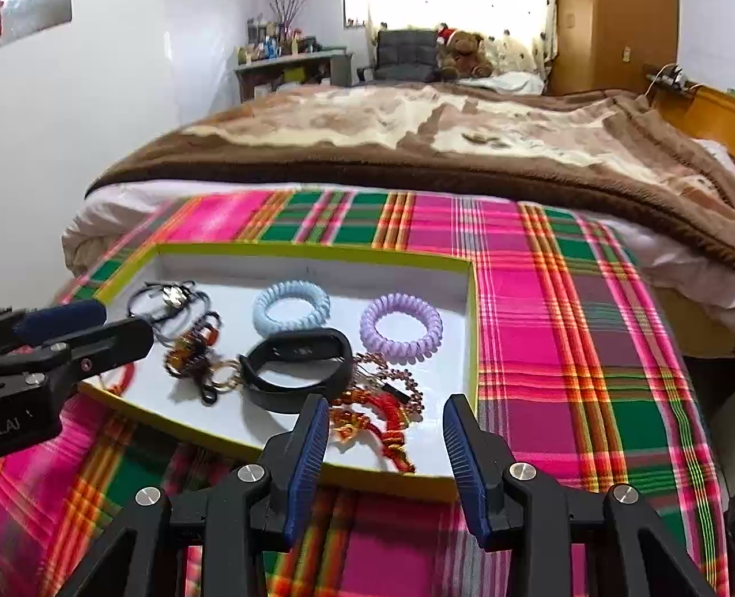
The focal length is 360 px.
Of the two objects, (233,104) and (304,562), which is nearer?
(304,562)

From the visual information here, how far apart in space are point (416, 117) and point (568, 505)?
3.706ft

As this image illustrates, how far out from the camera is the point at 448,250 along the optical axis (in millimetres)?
301

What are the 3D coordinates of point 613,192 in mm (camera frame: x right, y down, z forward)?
(369, -167, 425)

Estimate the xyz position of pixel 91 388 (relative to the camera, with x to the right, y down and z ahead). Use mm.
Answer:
(-168, 51, 162)

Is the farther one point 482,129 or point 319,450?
point 482,129

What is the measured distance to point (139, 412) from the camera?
156 millimetres

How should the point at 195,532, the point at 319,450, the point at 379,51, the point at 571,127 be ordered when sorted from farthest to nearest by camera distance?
1. the point at 379,51
2. the point at 571,127
3. the point at 319,450
4. the point at 195,532

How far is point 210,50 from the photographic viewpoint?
1704 mm

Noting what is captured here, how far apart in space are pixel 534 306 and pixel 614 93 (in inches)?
71.24

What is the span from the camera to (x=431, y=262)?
0.238 meters

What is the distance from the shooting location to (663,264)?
1.378 ft

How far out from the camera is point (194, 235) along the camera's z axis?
35.5cm

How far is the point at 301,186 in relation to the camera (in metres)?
0.545

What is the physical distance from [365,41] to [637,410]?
2.789 meters

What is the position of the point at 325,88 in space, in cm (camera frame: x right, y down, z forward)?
(-23.3, -113.3, 166.5)

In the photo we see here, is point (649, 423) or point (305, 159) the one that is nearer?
point (649, 423)

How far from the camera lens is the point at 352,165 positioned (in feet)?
1.725

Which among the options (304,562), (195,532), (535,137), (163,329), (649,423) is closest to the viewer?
(195,532)

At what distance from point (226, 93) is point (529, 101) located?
189.3cm

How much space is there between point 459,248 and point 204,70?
7.481 ft

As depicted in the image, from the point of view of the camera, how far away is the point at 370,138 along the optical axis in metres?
0.773

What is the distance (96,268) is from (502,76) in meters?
2.530
